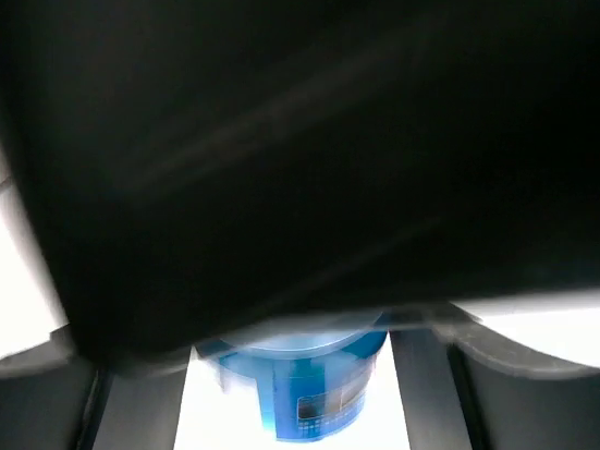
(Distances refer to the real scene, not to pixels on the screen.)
Kindly provide the distance between the point at (494, 362) and the point at (405, 382). Write numbers in words.
Answer: six centimetres
How far is the point at (494, 362) from where the picture was taken? Write numbers in words.
Answer: seven centimetres
What's the as-the-crow-flies distance from the point at (356, 381) to the point at (29, 367)? Write numbers in words.
Answer: nine centimetres
How far does the point at (405, 382) lie from the point of view of this shot? Write numbers in words.
Answer: twelve centimetres
Can you tell how far the point at (29, 367) is from the camera? Write numbers in words.
Answer: six centimetres
Please determine how far apart the point at (219, 409) and the point at (169, 410) are. Write numbers in words.
Answer: thirty-one centimetres
